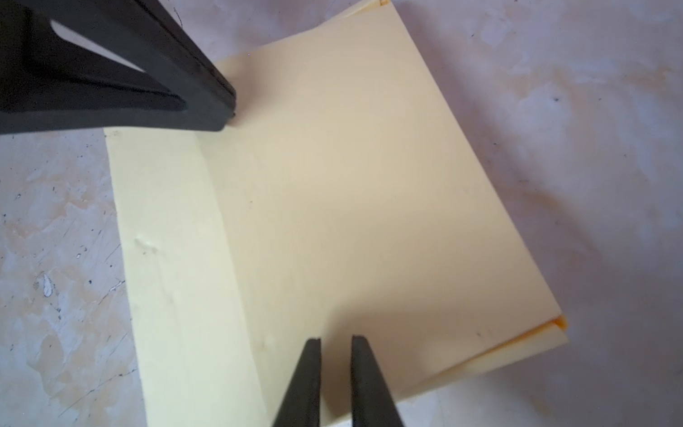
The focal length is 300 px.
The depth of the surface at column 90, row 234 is 8.5 inches.
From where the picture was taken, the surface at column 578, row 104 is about 6.0 inches away.
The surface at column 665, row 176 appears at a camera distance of 5.6 inches.
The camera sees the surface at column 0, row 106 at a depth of 3.2 inches.
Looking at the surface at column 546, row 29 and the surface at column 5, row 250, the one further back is the surface at column 5, row 250.
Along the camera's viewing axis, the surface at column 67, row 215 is 8.8 inches out.
